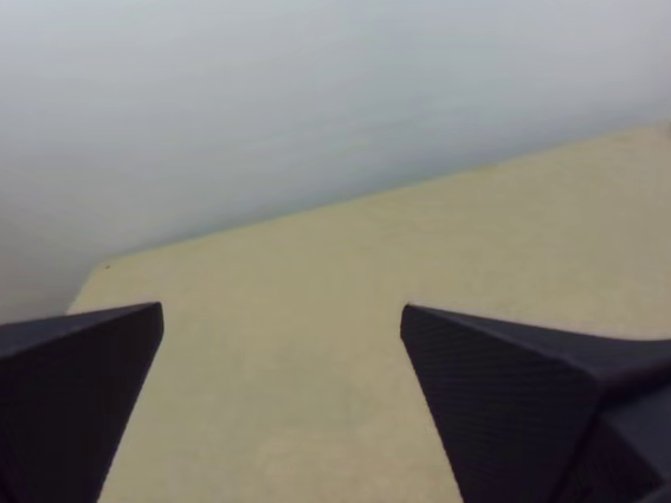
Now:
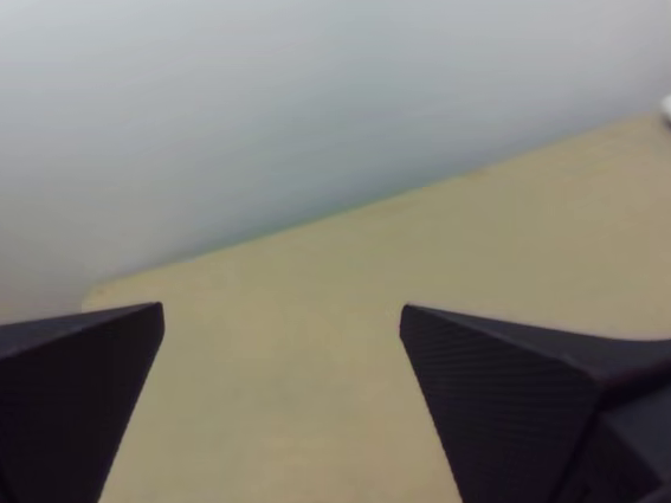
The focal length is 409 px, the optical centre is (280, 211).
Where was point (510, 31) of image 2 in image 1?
[526, 29]
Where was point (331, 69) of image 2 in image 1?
[348, 56]
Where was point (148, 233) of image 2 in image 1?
[157, 211]
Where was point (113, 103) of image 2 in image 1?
[129, 79]
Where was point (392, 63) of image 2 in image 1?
[408, 53]
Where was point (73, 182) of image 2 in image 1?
[85, 156]
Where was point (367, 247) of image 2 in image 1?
[376, 231]
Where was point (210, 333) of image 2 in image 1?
[214, 307]
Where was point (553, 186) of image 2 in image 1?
[564, 182]
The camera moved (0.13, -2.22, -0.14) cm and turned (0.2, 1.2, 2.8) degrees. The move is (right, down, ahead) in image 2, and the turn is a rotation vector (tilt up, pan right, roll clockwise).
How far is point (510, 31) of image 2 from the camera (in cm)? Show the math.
In image 1: (526, 29)
Lens distortion: too large to triangulate
Estimated depth ≈ 57.4 cm
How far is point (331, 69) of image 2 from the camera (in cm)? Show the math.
In image 1: (348, 56)
Lens distortion: too large to triangulate
Estimated depth ≈ 55.4 cm
